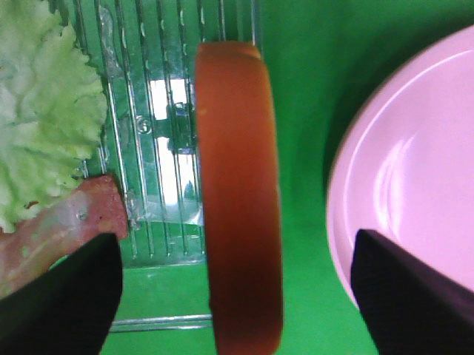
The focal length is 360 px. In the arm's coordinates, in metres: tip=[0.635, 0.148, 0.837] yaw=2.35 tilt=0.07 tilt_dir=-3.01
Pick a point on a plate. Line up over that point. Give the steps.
Plate: pixel (402, 184)
Spot straight below the gripper: (235, 257)
Offset right in the picture: about 0.108 m
Offset up in the picture: about -0.011 m (measured in the arm's xy plane; from this camera angle, the point appears above the landing spot)
Picture right, in the arm's axes = (cos(yaw), sin(yaw)) = (cos(2.35), sin(2.35)) = (-0.703, 0.711)
Picture up, in the arm's axes = (-sin(yaw), cos(yaw)) = (-0.711, -0.703)
Move = offset right * picture right + offset up * picture up = 0.108 * (-0.703, 0.711) + (-0.011) * (-0.711, -0.703) = (-0.068, 0.085) m
New position = tip + move = (0.635, 0.148) + (-0.068, 0.085) = (0.567, 0.233) m
Length of the move = sqrt((-0.068)^2 + 0.085^2) = 0.109 m
Lined up to begin with (within 0.02 m)? 0.109 >= 0.02, so no
